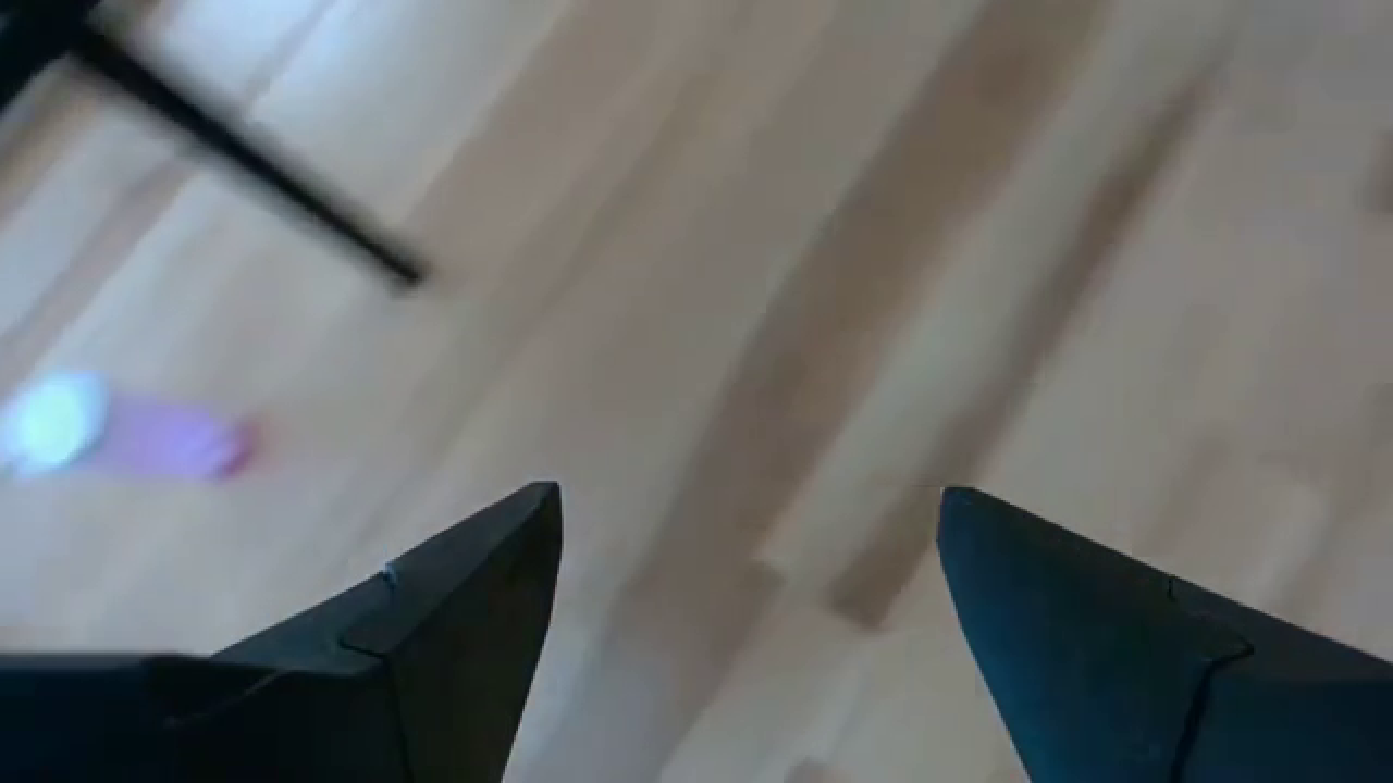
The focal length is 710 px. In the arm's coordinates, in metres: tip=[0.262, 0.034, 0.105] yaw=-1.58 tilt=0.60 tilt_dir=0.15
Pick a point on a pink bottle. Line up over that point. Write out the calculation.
Pink bottle: pixel (75, 425)
Spot straight below the gripper: (774, 545)
Offset right in the image ≈ -0.260 m
Offset up in the image ≈ 0.045 m
Image right, in the arm's axes = (cos(yaw), sin(yaw)) = (cos(-1.58), sin(-1.58)) = (-0.009, -1.000)
Image up, in the arm's axes = (-sin(yaw), cos(yaw)) = (1.000, -0.009)
Move = offset right × image right + offset up × image up = -0.260 × (-0.009, -1.000) + 0.045 × (1.000, -0.009) = (0.047, 0.260) m
New position = tip + move = (0.262, 0.034) + (0.047, 0.260) = (0.309, 0.294) m
Distance to move = √(0.047² + 0.260²) = 0.264 m
Lined up to begin with (within 0.02 m)? 0.264 ≥ 0.02, so no
